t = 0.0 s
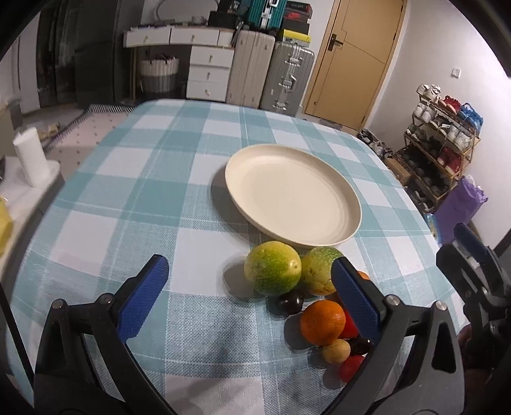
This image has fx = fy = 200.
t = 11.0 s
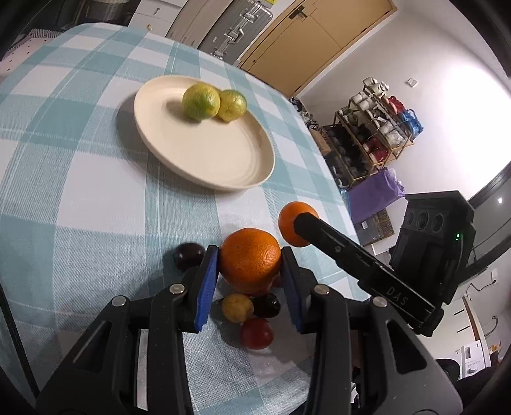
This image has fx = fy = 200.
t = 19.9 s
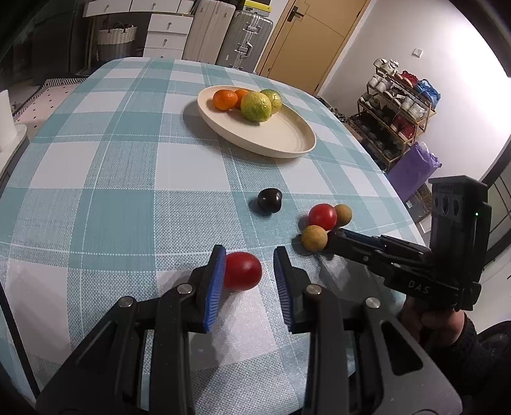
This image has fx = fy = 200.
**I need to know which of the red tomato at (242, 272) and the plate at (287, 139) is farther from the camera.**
the plate

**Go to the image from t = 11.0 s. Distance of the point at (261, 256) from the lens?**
11.6cm

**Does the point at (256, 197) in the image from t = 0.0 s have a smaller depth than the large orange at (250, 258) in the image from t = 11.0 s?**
no

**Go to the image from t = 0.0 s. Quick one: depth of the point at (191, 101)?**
47.2cm

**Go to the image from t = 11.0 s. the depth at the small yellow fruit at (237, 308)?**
14.2cm

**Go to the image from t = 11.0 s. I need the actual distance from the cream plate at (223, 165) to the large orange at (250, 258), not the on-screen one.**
15.0cm

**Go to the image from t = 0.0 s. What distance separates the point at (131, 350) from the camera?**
10.8cm

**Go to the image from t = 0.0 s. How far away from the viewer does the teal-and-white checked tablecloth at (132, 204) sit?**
21.0cm

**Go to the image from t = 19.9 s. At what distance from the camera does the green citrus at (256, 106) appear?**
27.1cm

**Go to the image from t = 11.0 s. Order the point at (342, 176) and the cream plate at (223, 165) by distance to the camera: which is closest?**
the cream plate at (223, 165)

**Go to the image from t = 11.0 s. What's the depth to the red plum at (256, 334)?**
13.7cm

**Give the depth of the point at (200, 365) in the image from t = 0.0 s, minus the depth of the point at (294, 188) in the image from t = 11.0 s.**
-21.0cm

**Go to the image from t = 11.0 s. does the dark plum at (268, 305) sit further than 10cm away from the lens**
yes

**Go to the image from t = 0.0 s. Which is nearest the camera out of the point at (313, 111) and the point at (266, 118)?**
the point at (266, 118)

